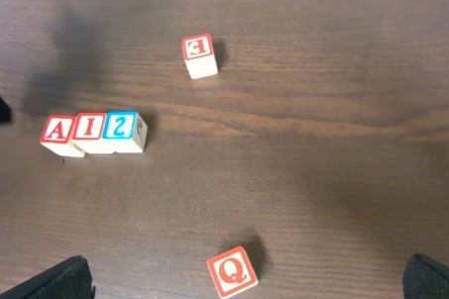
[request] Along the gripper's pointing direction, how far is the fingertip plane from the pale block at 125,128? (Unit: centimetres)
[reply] 21.1
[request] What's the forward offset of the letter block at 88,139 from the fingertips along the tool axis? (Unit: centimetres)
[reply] 20.6
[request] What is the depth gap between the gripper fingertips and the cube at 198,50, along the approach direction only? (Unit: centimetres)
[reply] 27.0
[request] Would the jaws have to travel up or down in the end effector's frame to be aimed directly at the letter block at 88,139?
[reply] down
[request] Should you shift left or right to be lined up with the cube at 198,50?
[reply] left
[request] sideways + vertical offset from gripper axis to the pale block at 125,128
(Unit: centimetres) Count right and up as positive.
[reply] (-11.0, -2.3)
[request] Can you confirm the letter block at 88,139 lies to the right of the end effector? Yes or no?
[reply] no
